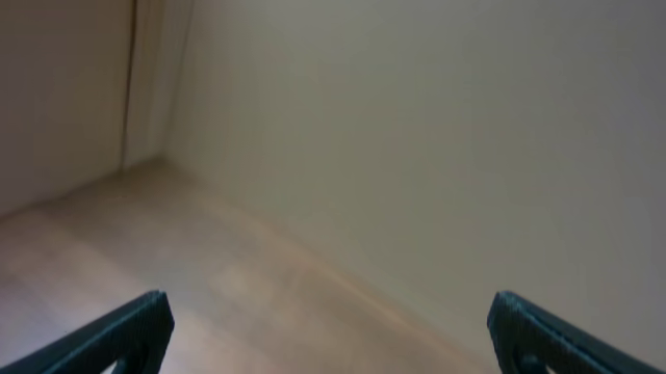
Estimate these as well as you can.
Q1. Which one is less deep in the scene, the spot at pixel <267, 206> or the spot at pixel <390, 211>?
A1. the spot at pixel <390, 211>

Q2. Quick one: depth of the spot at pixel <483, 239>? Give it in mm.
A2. approximately 593 mm

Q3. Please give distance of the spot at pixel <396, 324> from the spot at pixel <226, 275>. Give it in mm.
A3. approximately 353 mm

